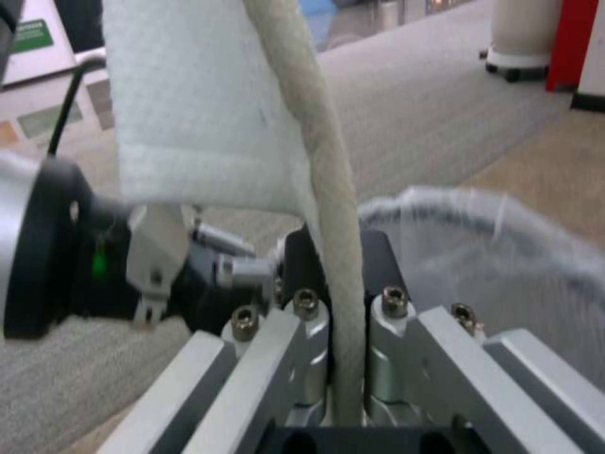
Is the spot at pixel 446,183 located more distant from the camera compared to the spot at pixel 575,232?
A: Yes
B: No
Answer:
A
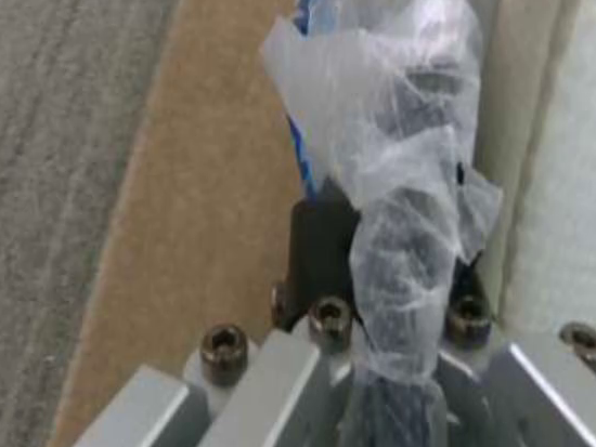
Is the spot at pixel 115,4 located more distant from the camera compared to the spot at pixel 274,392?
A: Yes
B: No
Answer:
A
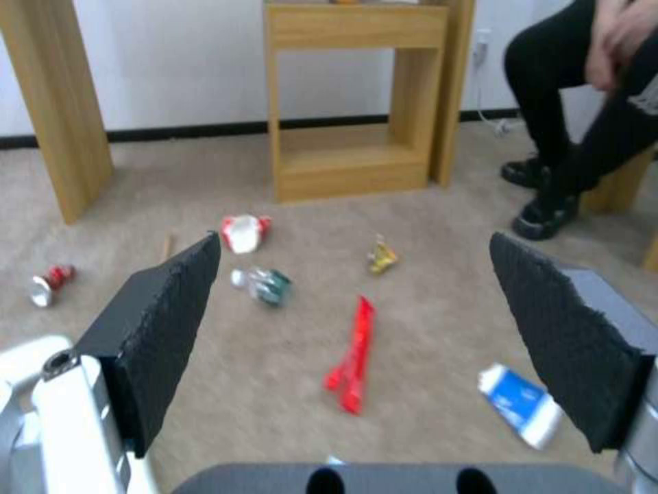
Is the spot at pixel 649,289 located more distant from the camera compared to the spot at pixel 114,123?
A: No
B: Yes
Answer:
A
